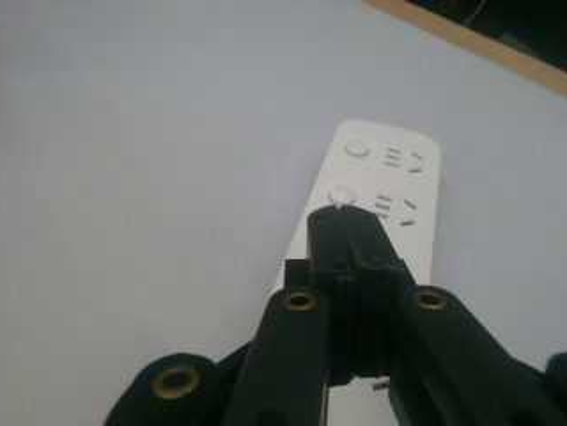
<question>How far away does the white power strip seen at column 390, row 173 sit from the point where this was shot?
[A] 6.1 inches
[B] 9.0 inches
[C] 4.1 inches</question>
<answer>B</answer>
